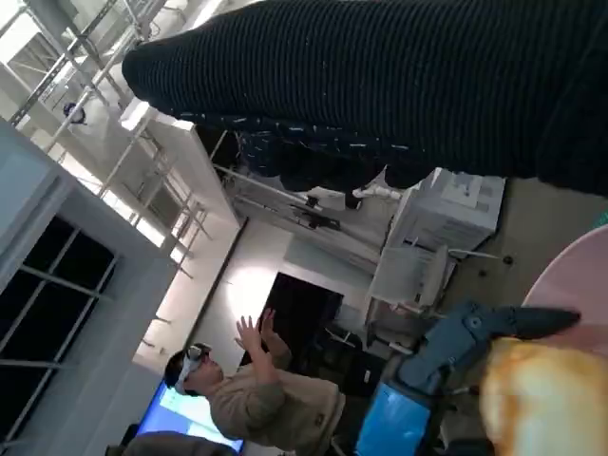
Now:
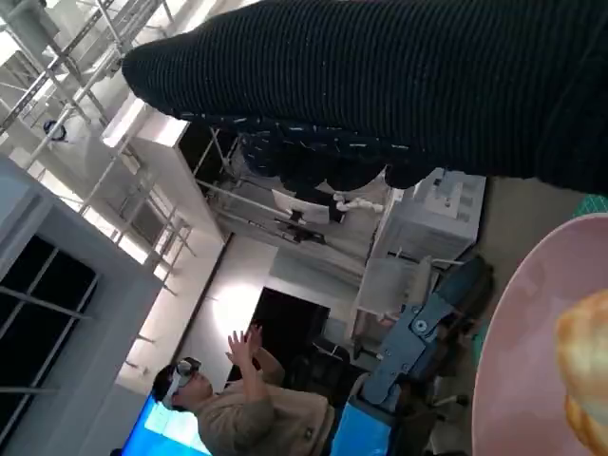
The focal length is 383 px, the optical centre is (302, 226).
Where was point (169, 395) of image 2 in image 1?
[181, 380]
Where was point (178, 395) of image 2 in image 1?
[189, 380]
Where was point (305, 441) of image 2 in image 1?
[316, 426]
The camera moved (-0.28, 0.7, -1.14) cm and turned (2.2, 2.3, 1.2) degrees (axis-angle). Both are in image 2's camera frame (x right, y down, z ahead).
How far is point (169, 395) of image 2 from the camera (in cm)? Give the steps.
Match in image 1: (181, 380)
Lens distortion: small
Corrected for the turn = (181, 380) rotated by (-2.2, -2.3, -1.2) degrees = (165, 402)
Disparity in y = 402 - 395 = 7 px, too small to triangulate
Depth by eye ≈ 147.8 cm
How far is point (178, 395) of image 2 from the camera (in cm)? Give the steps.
Match in image 1: (189, 380)
Lens distortion: small
Corrected for the turn = (189, 380) rotated by (-2.2, -2.3, -1.2) degrees = (174, 402)
Disparity in y = 402 - 395 = 7 px, too small to triangulate
Depth by eye ≈ 147.7 cm
